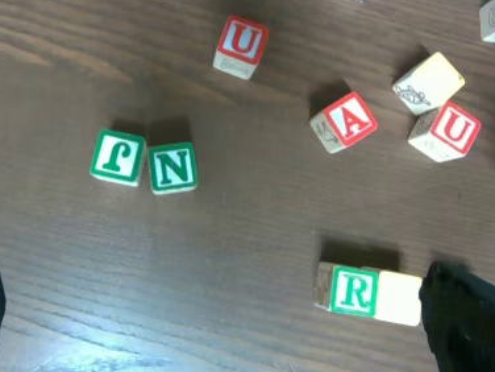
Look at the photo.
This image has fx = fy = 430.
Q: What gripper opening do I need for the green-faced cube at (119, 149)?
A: 30 millimetres
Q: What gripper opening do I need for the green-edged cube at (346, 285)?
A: 28 millimetres
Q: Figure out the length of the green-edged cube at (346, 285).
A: 40 millimetres
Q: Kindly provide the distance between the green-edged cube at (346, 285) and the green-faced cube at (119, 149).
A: 168 millimetres
